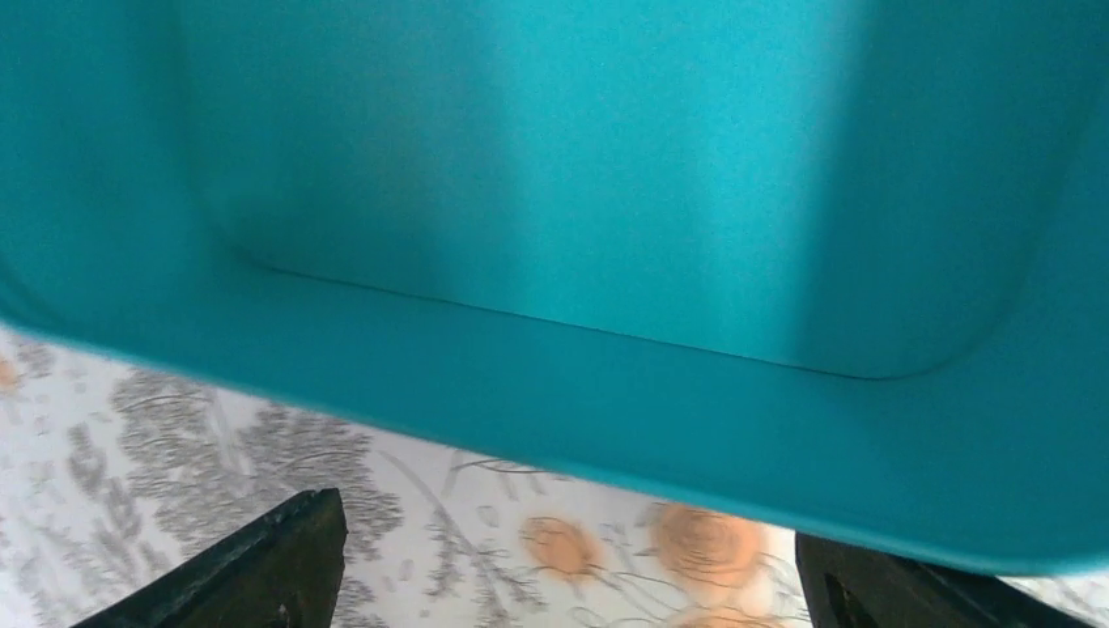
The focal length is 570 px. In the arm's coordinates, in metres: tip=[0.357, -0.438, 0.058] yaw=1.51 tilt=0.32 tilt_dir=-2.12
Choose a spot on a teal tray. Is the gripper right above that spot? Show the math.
Teal tray: at (671, 247)
Going straight down, the gripper lands at: (618, 407)
Offset right in the image ≈ 0.011 m
Offset up in the image ≈ 0.040 m
Image right, in the arm's axes = (cos(yaw), sin(yaw)) = (cos(1.51), sin(1.51)) = (0.061, 0.998)
Image up, in the arm's axes = (-sin(yaw), cos(yaw)) = (-0.998, 0.061)
Move = offset right × image right + offset up × image up = 0.011 × (0.061, 0.998) + 0.040 × (-0.998, 0.061) = (-0.039, 0.013) m
Goal = tip + move = (0.357, -0.438) + (-0.039, 0.013) = (0.318, -0.425) m
Distance to move = √((-0.039)² + 0.013²) = 0.041 m
Lined up (within 0.02 m)? 0.041 ≥ 0.02, so no
